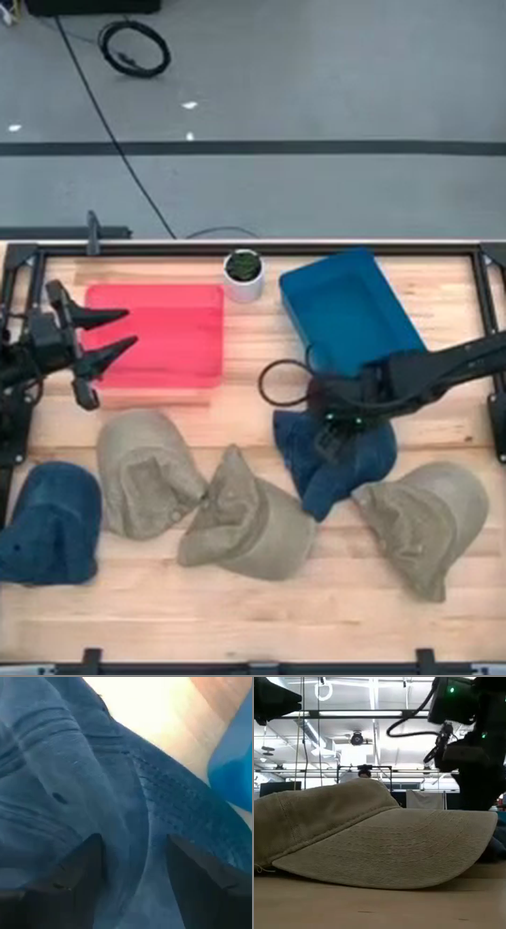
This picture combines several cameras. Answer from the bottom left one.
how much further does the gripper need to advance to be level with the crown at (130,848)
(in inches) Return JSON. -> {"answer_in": 0.5}
